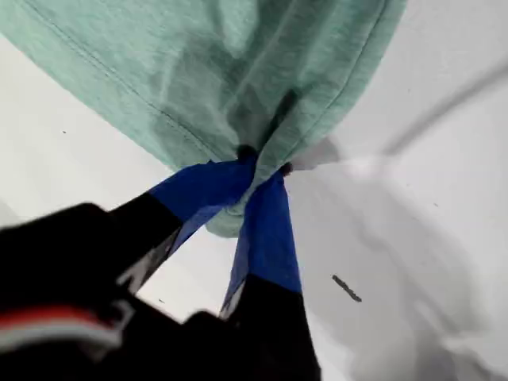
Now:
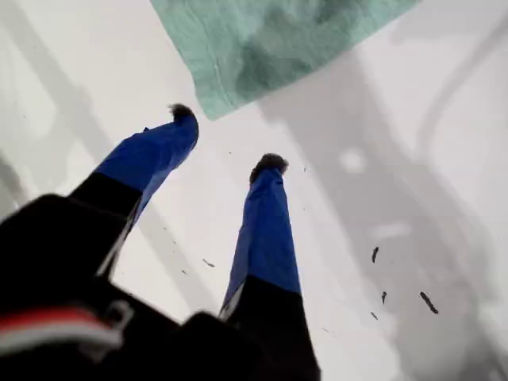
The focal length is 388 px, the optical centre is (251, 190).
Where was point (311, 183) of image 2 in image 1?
[150, 158]
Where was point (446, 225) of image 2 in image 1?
[301, 179]
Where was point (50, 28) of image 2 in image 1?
out of view
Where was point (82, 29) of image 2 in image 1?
out of view
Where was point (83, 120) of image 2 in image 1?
out of view
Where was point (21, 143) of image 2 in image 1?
out of view
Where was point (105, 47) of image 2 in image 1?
out of view
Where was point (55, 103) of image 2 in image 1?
out of view
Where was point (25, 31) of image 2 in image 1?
out of view
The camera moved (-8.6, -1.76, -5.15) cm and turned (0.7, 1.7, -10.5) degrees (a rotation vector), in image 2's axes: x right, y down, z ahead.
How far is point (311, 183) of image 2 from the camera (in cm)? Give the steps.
Match in image 1: (150, 158)
Lens distortion: small
Without the rotation = (150, 158) rotated by (-0.7, -1.7, 10.5) degrees = (145, 143)
Disparity in x = 145 - 311 = -166 px
Pixels from centre = 145 - 251 = -106 px
Depth = (focal length * move right - pixels from centre * move ahead) / disparity = (388 * (-8.6) - (-106) * (-5.15)) / (-166) = (-3336.8 - 545.9) / (-166) = -3882.7 / (-166) = 23.4 cm
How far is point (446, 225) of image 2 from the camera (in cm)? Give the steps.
Match in image 1: (301, 179)
Lens distortion: small
Without the rotation = (301, 179) rotated by (-0.7, -1.7, 10.5) degrees = (290, 192)
Disparity in x = 290 - 446 = -156 px
Pixels from centre = 290 - 251 = 39 px
Depth = (focal length * move right - pixels from centre * move ahead) / disparity = (388 * (-8.6) - 39 * (-5.15)) / (-156) = (-3336.8 - (-200.85)) / (-156) = -3135.95 / (-156) = 20.1 cm
